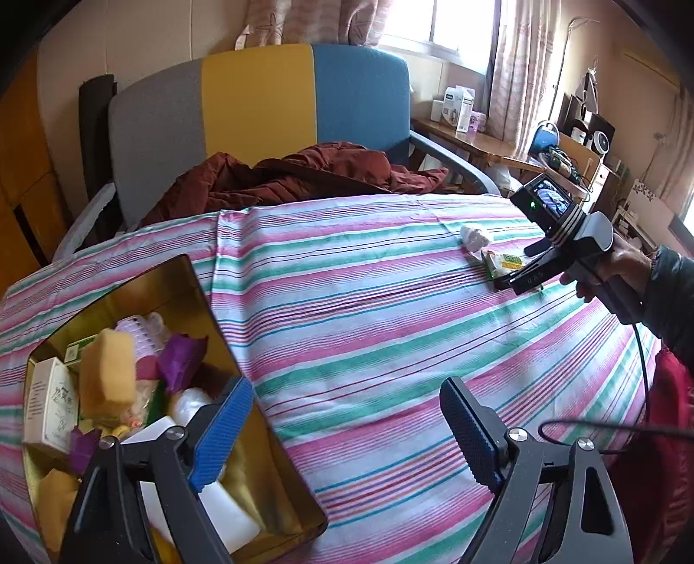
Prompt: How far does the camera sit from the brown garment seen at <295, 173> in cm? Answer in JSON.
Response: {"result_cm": 49.0}

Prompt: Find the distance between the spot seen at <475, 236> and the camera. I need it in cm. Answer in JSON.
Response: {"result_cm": 35.2}

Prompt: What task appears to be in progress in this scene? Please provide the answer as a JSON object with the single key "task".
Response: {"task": "handling small household items with hand-held grippers"}

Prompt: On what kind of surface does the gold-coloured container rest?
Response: A table covered with a striped cloth

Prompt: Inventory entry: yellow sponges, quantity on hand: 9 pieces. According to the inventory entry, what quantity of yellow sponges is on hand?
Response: The inventory entry records 9 pieces on hand.

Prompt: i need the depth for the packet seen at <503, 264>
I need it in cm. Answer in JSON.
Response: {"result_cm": 33.3}

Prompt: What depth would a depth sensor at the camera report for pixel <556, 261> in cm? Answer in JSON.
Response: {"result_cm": 21.9}

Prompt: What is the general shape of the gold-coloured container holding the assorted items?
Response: Rectangular with rounded corners

